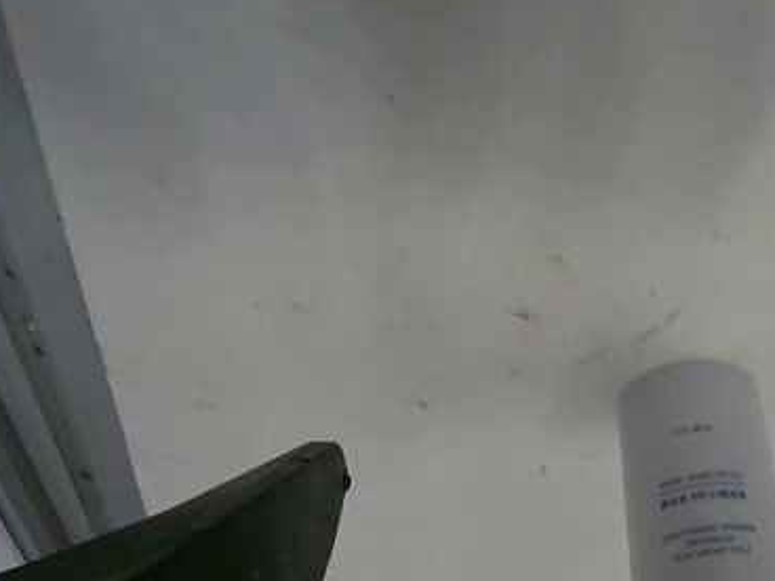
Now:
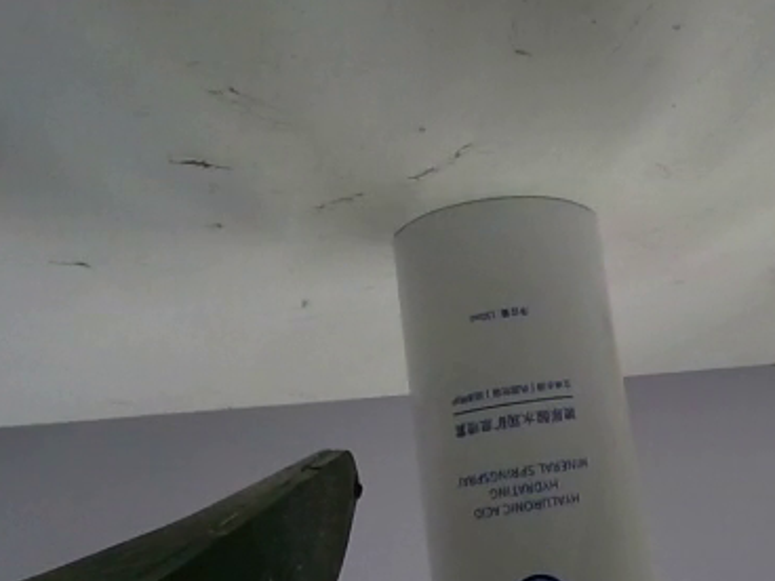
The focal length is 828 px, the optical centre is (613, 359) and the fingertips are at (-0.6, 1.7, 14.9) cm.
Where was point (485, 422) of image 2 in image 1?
[682, 497]
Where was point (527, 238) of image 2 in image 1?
[711, 383]
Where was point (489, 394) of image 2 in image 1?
[685, 479]
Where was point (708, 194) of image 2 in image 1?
out of view
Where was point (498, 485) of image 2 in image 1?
[690, 537]
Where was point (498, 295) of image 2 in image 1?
[692, 417]
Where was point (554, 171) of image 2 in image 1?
[729, 341]
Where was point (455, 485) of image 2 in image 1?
[659, 541]
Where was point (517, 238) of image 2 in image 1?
[704, 383]
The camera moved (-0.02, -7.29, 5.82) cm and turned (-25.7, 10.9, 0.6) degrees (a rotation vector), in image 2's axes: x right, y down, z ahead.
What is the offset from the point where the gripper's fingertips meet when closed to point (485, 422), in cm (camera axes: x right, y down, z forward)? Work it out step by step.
Same point in image 1: (682, 497)
Lens distortion: small
Corrected for the turn = (682, 497) rotated by (25.7, -10.9, -0.6) degrees = (520, 117)
Disparity in y = 117 - 422 = -305 px
Pixels from centre = 117 - 359 = -242 px
Depth = (focal length * move down - pixels from centre * move ahead) / disparity = (828 * (-7.29) - (-242) * 5.82) / (-305) = (-6036.12 - (-1408.44)) / (-305) = -4627.68 / (-305) = 15.2 cm
Right of the camera = (x - centre x) * depth / focal length = (485 - 613) * 15.2 / 828 = -2.3 cm
Down from the camera = (y - centre y) * depth / focal length = (422 - 359) * 15.2 / 828 = 1.2 cm
Offset = (right, down, depth) - fingertips = (-2.3, 1.2, 15.2) - (-0.6, 1.7, 14.9) = (-1.7, -0.5, 0.3) cm
Would closing now pinch that exact spot? maybe
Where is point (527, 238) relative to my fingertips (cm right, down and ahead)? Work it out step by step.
Same point in image 1: (711, 383)
Lens distortion: small
Corrected for the turn = (711, 383) rotated by (25.7, -10.9, -0.6) degrees = (550, -11)
Disparity in y = -11 - 238 = -249 px
Pixels from centre = -11 - 359 = -370 px
Depth = (focal length * move down - pixels from centre * move ahead) / disparity = (828 * (-7.29) - (-370) * 5.82) / (-249) = (-6036.12 - (-2153.4)) / (-249) = -3882.72 / (-249) = 15.6 cm
Right of the camera = (x - centre x) * depth / focal length = (527 - 613) * 15.6 / 828 = -1.6 cm
Down from the camera = (y - centre y) * depth / focal length = (238 - 359) * 15.6 / 828 = -2.3 cm
Offset = (right, down, depth) - fingertips = (-1.6, -2.3, 15.6) - (-0.6, 1.7, 14.9) = (-1.0, -4.0, 0.7) cm
Would closing now pinch that exact spot? no
